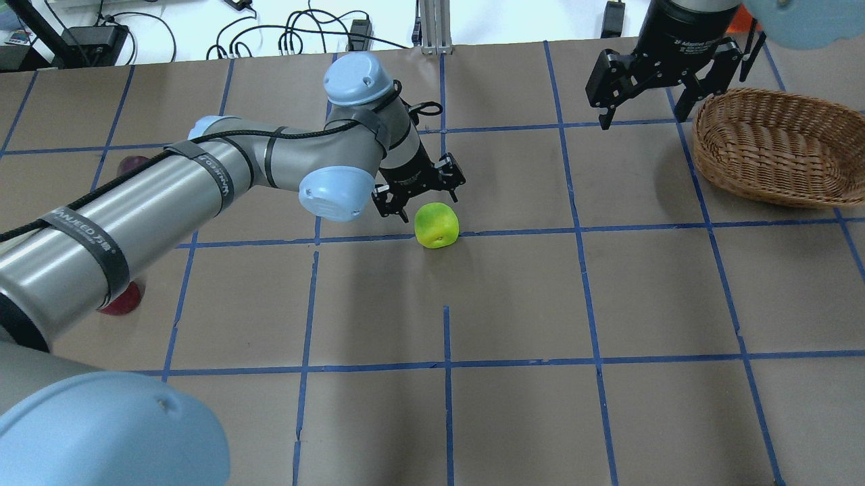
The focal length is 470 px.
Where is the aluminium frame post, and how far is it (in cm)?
(435, 14), 96.7 cm
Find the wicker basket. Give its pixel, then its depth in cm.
(786, 149), 90.1 cm
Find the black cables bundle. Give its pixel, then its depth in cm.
(289, 34), 118.9 cm
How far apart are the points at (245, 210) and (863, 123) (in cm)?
117.3
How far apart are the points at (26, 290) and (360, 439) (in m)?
0.541
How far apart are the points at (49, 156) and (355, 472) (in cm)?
93.4
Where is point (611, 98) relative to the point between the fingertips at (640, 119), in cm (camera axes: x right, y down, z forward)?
-5.3, -1.0, -4.9
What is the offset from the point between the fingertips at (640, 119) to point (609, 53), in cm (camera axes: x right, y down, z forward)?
-6.9, -4.6, -8.6
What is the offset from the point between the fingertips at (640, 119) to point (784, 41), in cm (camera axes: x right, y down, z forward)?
-3.3, 2.5, -28.3
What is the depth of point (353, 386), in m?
0.776
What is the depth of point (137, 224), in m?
0.387
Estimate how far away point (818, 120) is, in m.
0.902
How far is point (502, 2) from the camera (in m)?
1.233
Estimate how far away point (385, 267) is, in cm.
86.4
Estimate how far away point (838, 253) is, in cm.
83.1
